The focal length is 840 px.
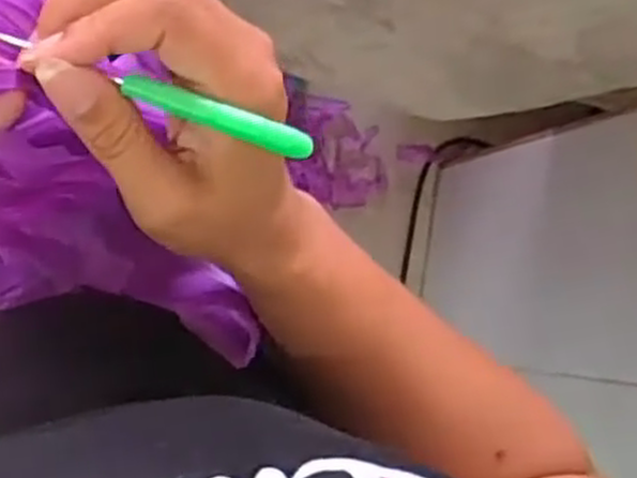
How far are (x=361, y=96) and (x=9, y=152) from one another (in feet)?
3.026

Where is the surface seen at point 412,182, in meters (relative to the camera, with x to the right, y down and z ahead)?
(0.112, -0.076, 1.176)

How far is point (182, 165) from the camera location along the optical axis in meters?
0.279

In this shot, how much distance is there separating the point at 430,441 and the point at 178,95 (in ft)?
0.641

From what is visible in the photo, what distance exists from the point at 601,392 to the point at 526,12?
1.151ft

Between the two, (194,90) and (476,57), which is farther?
(476,57)

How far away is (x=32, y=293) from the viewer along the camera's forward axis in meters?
0.356

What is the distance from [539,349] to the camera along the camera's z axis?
902 mm

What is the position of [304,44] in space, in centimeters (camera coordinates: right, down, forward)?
(-1.8, -18.3, 80.5)

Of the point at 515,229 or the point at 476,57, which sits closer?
the point at 476,57

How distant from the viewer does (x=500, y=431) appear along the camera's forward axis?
0.404 m

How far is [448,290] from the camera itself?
1084mm

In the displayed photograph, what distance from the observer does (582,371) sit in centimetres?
84.9

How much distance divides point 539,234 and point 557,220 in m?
0.029

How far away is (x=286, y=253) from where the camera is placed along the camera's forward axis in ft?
1.065

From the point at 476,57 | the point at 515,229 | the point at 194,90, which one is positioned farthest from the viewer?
the point at 515,229

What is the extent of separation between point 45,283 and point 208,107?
0.478ft

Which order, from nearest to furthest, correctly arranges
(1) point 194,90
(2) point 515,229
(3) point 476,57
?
(1) point 194,90 < (3) point 476,57 < (2) point 515,229

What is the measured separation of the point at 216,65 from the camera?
257 mm

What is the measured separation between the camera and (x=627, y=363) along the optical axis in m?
0.806

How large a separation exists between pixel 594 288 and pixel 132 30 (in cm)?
67.9

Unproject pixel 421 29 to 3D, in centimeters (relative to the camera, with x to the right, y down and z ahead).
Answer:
(7.8, -17.7, 74.5)
